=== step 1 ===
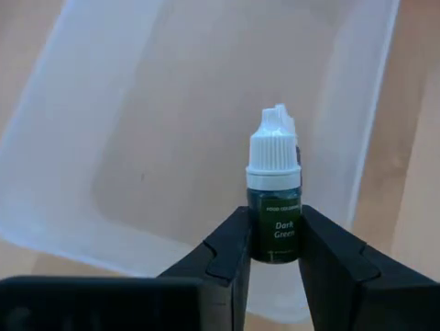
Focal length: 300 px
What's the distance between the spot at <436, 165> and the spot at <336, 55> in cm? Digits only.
9.4

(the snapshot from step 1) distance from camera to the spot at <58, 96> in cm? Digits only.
18.1

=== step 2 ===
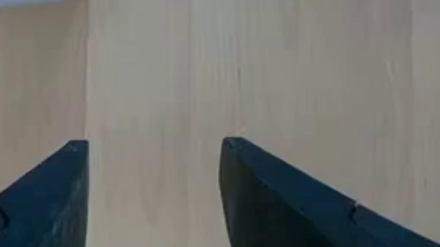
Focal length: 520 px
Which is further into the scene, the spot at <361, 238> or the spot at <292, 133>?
spot at <292, 133>

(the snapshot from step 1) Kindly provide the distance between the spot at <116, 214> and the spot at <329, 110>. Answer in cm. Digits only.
14.1

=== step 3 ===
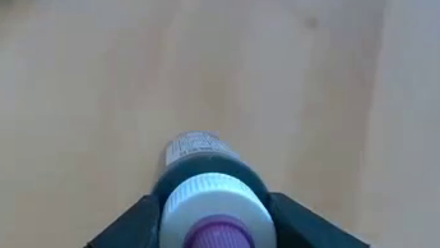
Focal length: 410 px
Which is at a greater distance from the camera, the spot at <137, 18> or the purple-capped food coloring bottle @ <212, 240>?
spot at <137, 18>

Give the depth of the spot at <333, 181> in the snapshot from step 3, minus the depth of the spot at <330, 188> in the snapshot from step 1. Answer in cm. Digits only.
8.9

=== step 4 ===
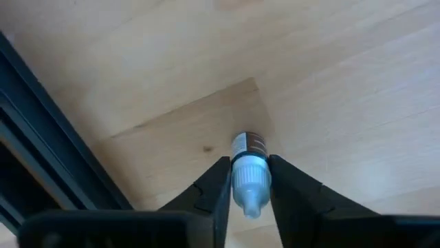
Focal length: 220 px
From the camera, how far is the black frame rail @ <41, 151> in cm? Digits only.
11.7

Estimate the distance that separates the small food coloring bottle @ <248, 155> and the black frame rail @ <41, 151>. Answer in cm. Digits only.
11.0

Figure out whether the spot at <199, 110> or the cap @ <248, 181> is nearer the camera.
cap @ <248, 181>

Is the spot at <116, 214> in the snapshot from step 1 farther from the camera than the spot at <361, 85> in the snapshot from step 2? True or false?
False

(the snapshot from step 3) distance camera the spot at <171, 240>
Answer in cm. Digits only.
9.1

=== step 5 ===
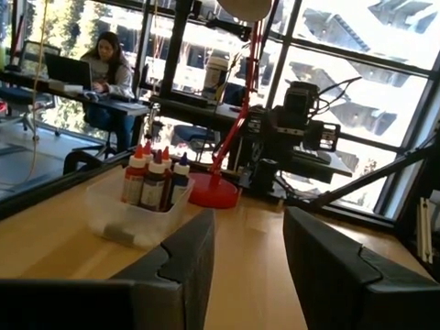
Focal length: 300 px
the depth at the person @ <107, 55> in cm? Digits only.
301.3

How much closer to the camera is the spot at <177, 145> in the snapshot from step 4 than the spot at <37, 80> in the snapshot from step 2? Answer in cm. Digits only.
10.2

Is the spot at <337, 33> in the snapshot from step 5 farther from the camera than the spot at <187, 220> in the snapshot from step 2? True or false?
True

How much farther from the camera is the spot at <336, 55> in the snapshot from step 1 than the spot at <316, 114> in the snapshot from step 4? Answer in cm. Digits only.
7.9

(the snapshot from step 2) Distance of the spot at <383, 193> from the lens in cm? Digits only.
23.1

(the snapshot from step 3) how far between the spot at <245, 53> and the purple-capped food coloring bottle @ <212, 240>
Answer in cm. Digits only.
19.6

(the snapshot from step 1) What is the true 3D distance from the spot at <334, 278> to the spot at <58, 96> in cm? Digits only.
17.9

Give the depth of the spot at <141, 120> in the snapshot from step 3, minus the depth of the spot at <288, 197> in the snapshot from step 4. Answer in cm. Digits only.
16.0

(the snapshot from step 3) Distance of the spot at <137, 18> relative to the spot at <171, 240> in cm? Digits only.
19.0

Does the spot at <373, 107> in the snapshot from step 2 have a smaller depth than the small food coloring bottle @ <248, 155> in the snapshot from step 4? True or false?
False

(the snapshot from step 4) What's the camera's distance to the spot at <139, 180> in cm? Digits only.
13.9

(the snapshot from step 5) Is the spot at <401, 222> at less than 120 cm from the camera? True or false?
True

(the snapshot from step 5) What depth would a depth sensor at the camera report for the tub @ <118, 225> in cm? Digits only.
42.4

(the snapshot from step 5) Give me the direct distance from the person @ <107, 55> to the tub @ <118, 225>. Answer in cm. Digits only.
302.6

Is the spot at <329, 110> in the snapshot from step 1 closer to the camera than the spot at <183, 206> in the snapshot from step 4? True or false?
False

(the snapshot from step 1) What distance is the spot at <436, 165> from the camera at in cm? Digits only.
17.7

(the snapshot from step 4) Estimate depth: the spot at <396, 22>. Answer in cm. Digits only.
9.0

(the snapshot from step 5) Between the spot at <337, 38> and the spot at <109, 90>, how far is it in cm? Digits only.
252.3

